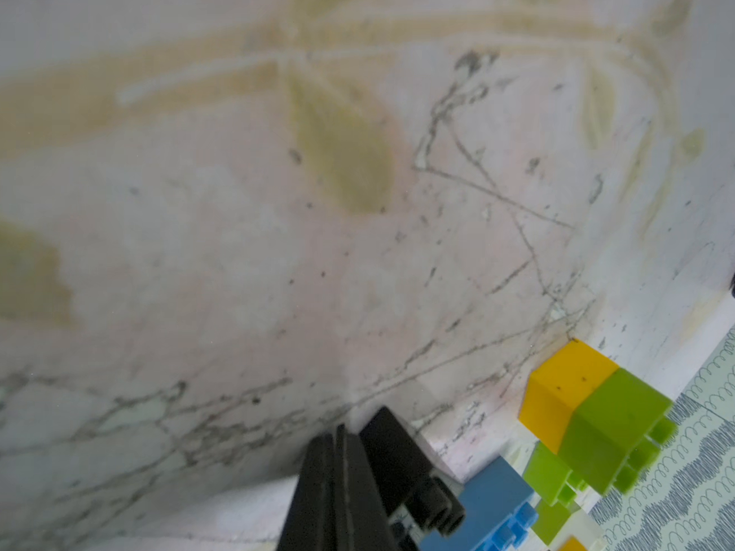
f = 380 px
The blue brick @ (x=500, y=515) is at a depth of 0.16 m.
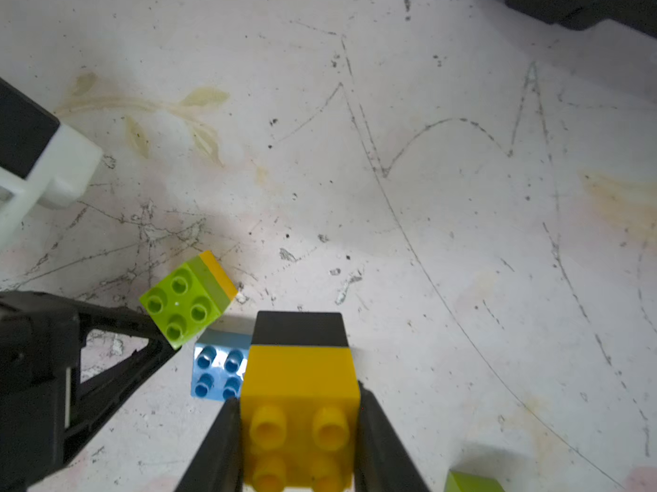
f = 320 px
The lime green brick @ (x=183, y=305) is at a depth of 0.16 m.
